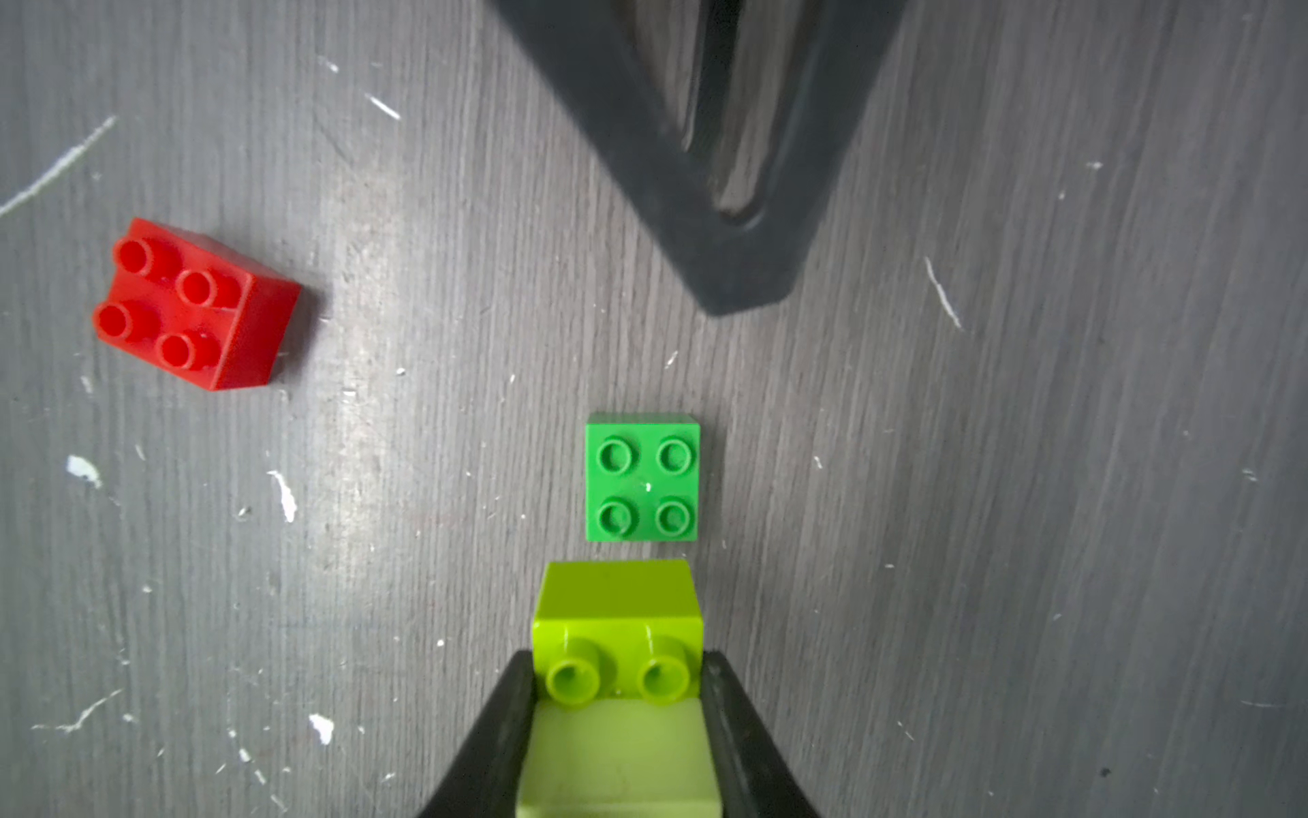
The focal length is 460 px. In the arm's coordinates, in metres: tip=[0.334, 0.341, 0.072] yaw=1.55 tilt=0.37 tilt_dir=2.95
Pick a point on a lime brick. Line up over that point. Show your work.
Lime brick: pixel (620, 759)
Spot straight below the gripper: (639, 673)
Error right in the picture: about -0.005 m
Error up in the picture: about -0.001 m
Picture right, in the arm's axes = (cos(yaw), sin(yaw)) = (cos(1.55), sin(1.55)) = (0.021, 1.000)
Picture up, in the arm's axes = (-sin(yaw), cos(yaw)) = (-1.000, 0.021)
Move = error right * picture right + error up * picture up = -0.005 * (0.021, 1.000) + (-0.001) * (-1.000, 0.021) = (0.001, -0.005) m
Goal = tip + move = (0.334, 0.341) + (0.001, -0.005) = (0.335, 0.336) m
Distance to move = sqrt(0.001^2 + (-0.005)^2) = 0.005 m
Lined up before the move (within 0.02 m)? 0.005 < 0.02, so yes
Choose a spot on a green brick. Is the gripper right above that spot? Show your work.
Green brick: pixel (642, 450)
Spot straight below the gripper: (639, 673)
Error right in the picture: about 0.002 m
Error up in the picture: about 0.037 m
Picture right, in the arm's axes = (cos(yaw), sin(yaw)) = (cos(1.55), sin(1.55)) = (0.021, 1.000)
Picture up, in the arm's axes = (-sin(yaw), cos(yaw)) = (-1.000, 0.021)
Move = error right * picture right + error up * picture up = 0.002 * (0.021, 1.000) + 0.037 * (-1.000, 0.021) = (-0.037, 0.003) m
Goal = tip + move = (0.334, 0.341) + (-0.037, 0.003) = (0.297, 0.344) m
Distance to move = sqrt((-0.037)^2 + 0.003^2) = 0.037 m
Lined up (within 0.02 m)? 0.037 >= 0.02, so no
